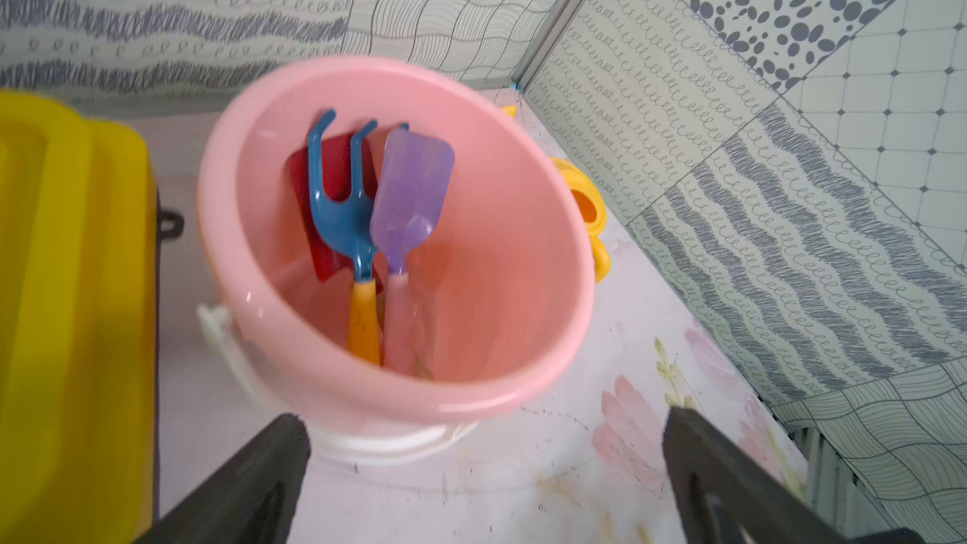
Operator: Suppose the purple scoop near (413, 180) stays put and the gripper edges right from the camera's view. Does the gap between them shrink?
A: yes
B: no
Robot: B
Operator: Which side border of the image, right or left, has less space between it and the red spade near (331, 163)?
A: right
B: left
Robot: B
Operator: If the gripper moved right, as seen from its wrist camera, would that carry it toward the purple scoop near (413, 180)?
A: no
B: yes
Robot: A
